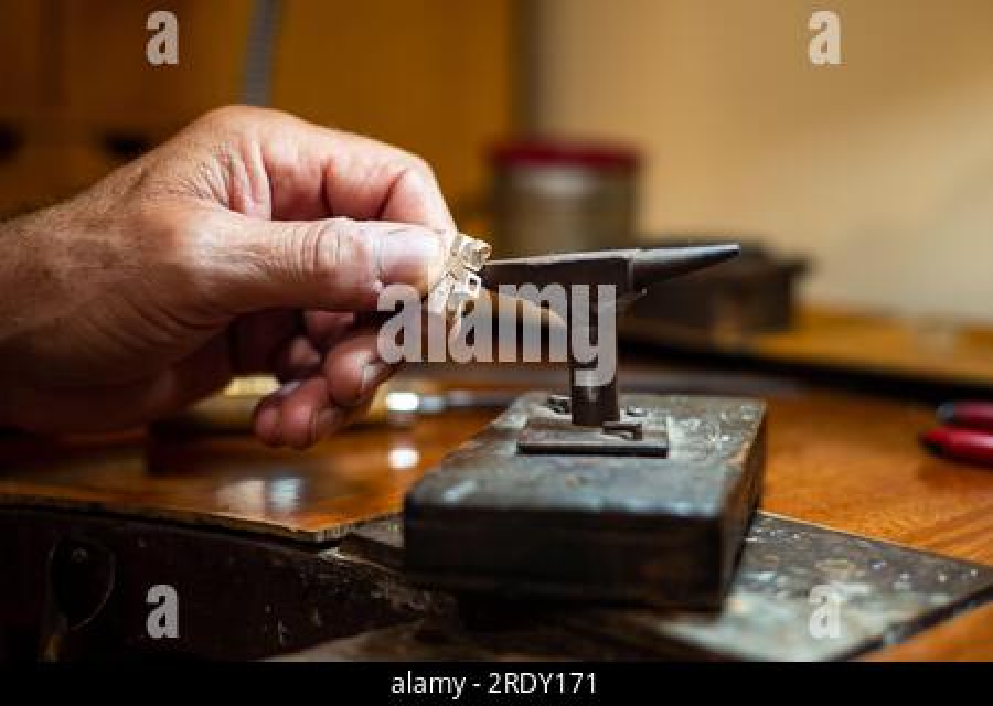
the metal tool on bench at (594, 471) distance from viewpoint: 56.1 cm.
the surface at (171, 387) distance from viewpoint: 75.2 cm.
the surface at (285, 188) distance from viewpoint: 74.5 cm.
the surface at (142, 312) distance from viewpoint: 67.4 cm.
